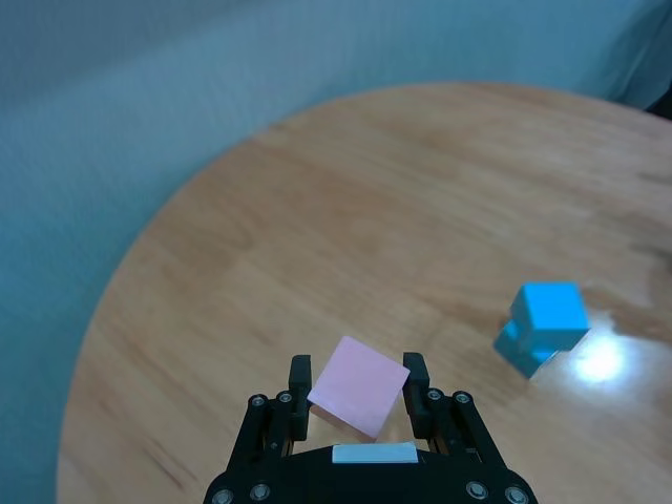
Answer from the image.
How much distance lies between the blue block seen at 547,309 and the pink block seen at 358,387, point to point? (Unit: cm) Round it. -> Straight line: 13cm.
whats closer to the camera the blue block seen at 547,309 or the pink block seen at 358,387 -> The pink block is closest.
How much jaw opening does the pink block seen at 358,387 require? (Unit: cm) Round it. -> 3cm, roughly.
